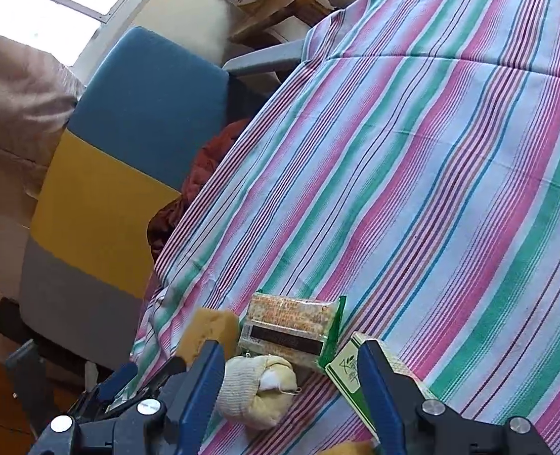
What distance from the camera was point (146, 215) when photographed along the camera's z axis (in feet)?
2.865

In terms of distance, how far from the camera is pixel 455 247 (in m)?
0.170

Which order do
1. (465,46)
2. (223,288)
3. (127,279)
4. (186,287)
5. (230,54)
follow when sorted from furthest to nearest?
(230,54), (127,279), (186,287), (223,288), (465,46)

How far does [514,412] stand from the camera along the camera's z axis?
0.326 ft

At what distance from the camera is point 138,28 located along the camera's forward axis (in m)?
0.736

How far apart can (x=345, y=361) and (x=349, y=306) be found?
2.13 inches

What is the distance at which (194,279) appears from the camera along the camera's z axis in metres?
0.394

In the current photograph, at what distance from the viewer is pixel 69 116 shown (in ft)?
2.617

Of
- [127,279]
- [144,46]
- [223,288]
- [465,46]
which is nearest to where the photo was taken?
[465,46]

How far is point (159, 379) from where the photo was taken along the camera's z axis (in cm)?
21.0

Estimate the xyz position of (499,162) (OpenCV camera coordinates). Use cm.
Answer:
(14.3, -4.7, 16.5)

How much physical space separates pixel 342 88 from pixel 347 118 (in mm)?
61

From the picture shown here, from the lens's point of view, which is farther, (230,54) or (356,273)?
(230,54)

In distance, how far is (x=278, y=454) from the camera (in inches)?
7.70

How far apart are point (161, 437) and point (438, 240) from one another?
0.185 meters

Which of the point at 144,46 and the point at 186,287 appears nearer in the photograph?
the point at 186,287

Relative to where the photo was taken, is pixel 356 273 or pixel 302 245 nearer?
pixel 356 273

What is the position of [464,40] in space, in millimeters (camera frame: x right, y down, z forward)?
(173, -188, 221)

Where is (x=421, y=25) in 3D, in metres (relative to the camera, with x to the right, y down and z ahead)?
(0.157, -0.239, 0.276)

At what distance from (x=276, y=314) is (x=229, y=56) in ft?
3.677

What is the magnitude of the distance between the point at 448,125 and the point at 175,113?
0.782 m

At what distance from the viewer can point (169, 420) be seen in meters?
0.067

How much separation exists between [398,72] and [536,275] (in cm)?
23.6
